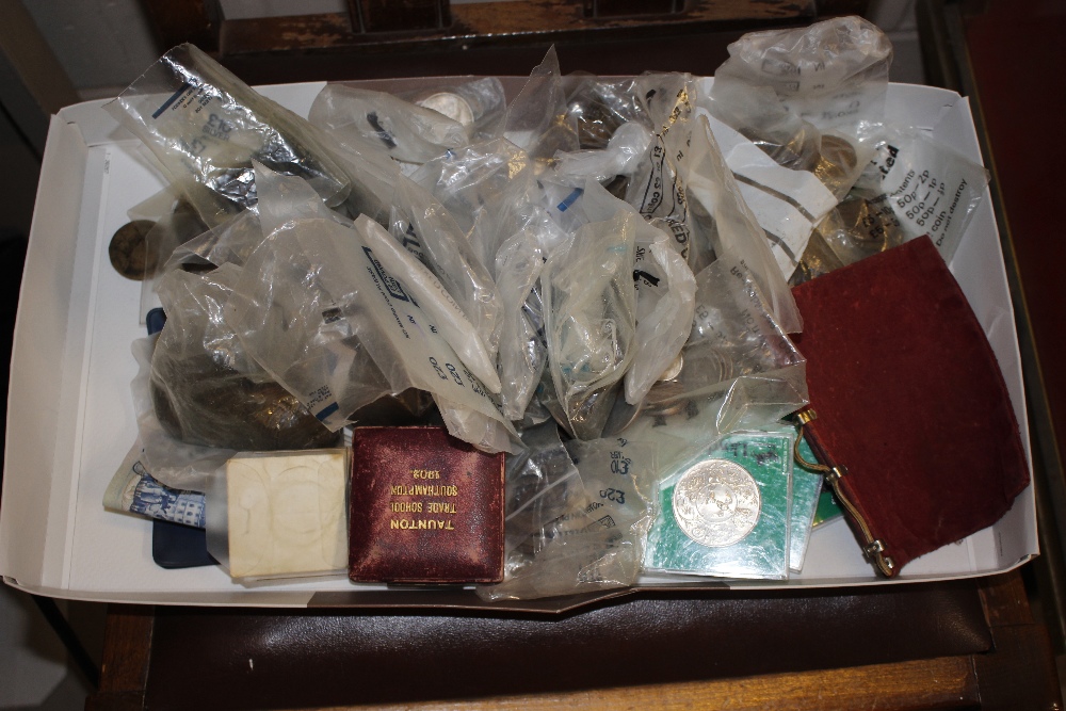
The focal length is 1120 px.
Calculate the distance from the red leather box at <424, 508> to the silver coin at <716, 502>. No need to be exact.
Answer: Approximately 13 centimeters.
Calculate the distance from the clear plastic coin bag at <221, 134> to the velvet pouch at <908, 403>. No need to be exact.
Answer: Approximately 33 centimeters.
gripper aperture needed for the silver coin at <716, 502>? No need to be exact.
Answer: roughly 4 centimeters
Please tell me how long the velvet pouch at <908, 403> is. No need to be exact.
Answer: It comes to about 13 centimeters.
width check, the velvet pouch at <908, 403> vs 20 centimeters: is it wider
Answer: no
